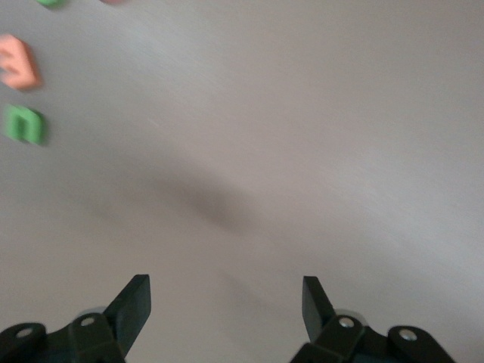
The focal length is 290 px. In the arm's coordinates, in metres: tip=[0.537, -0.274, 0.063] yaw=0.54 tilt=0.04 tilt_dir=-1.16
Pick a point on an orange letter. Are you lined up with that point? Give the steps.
Orange letter: at (20, 76)
Where the gripper would land: (232, 251)
Gap right in the image ≈ -0.148 m
Gap up in the image ≈ 0.136 m
Image right, in the arm's axes = (cos(yaw), sin(yaw)) = (cos(0.54), sin(0.54)) = (0.858, 0.514)
Image up, in the arm's axes = (-sin(yaw), cos(yaw)) = (-0.514, 0.858)
Move = gap right × image right + gap up × image up = -0.148 × (0.858, 0.514) + 0.136 × (-0.514, 0.858) = (-0.197, 0.041) m
Goal = tip + move = (0.537, -0.274) + (-0.197, 0.041) = (0.340, -0.233) m
Distance to move = √((-0.197)² + 0.041²) = 0.201 m
Lined up (within 0.02 m)? 0.201 ≥ 0.02, so no
